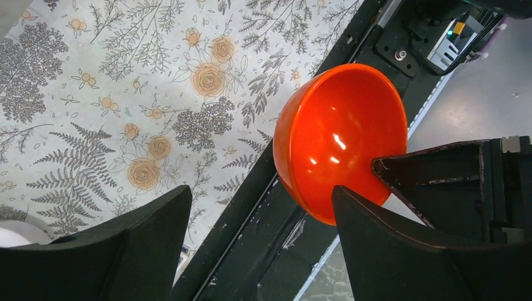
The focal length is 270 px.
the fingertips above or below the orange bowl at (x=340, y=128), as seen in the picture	below
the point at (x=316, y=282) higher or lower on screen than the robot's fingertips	lower
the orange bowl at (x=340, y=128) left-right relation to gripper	right
